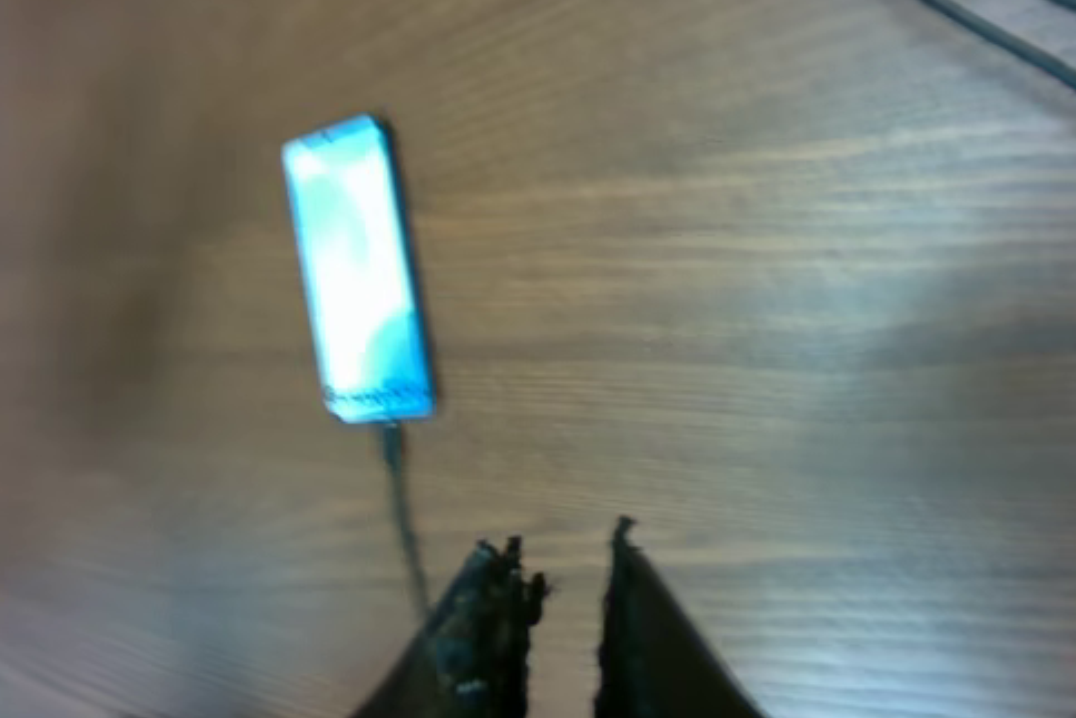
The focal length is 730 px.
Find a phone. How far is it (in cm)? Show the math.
Location: (348, 221)
Opposite edges: (332, 125), (383, 420)
Size in the image = sqrt((383 - 332)^2 + (420 - 125)^2) = 299 px
True size: about 16.3 cm
Depth = focal length * true size / size in the image = 730 * 16.3 / 299 = 39.8 cm
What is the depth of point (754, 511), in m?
0.313
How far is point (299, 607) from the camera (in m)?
0.457
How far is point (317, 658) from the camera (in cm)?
45.3
